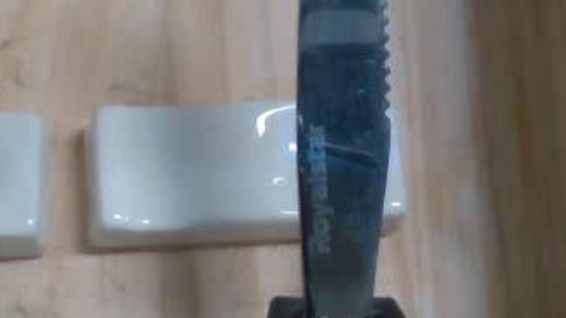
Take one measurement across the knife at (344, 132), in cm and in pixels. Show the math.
True size ≈ 1.5 cm
Opposite edges: (298, 131), (390, 133)
Size in the image = √((390 - 298)² + (133 - 131)²) = 92 px
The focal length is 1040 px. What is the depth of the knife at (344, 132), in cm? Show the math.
Depth = focal length × true size / size in the image = 1040 × 1.5 / 92 = 17.0 cm
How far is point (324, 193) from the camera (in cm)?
17.6
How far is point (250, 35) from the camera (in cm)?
27.3
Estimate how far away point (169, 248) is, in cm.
25.4
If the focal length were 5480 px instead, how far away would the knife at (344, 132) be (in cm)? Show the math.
Depth = focal length × true size / size in the image = 5480 × 1.5 / 92 = 89.3 cm
